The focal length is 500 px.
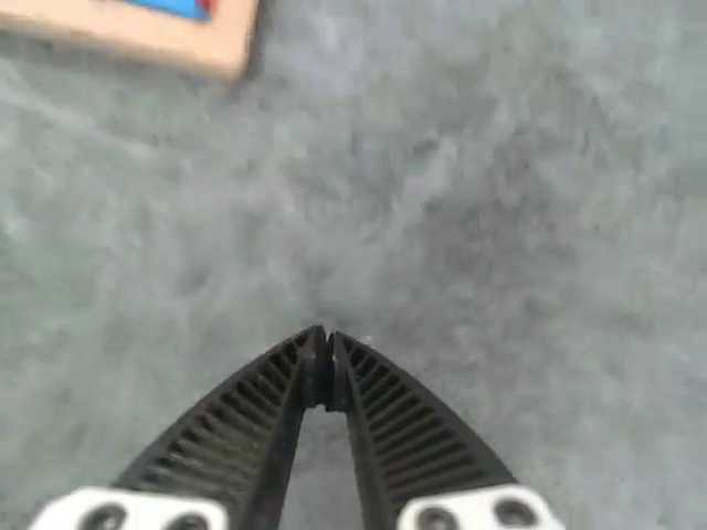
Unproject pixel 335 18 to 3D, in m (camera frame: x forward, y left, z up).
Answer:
(0.143, 0.004, 0.068)

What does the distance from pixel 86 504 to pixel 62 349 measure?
0.061m

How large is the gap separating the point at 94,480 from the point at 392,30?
143 millimetres

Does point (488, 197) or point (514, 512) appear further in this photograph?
point (488, 197)

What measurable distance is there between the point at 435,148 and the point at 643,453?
11.3 centimetres

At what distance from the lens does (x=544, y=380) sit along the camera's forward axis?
0.489 ft

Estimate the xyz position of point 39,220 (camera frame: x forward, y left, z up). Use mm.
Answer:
(122, 75, 9)

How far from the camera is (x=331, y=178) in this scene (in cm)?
14.0

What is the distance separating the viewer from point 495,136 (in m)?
0.151

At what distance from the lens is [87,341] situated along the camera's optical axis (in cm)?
12.3

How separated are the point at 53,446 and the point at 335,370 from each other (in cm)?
7.0

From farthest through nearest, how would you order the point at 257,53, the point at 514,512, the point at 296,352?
the point at 257,53 > the point at 296,352 > the point at 514,512

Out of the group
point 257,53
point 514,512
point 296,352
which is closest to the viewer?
point 514,512

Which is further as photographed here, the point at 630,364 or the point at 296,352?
the point at 630,364

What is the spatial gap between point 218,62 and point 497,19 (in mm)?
86

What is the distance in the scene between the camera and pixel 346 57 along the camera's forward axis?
14.3cm

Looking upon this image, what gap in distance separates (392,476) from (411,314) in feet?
0.208

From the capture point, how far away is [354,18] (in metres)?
0.144

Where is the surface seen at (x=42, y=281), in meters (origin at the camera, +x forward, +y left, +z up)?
(0.121, 0.073, -0.005)

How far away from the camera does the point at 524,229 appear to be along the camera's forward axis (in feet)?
0.496

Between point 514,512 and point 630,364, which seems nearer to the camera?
point 514,512

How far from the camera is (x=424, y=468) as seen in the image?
0.274ft

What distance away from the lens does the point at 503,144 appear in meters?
0.152
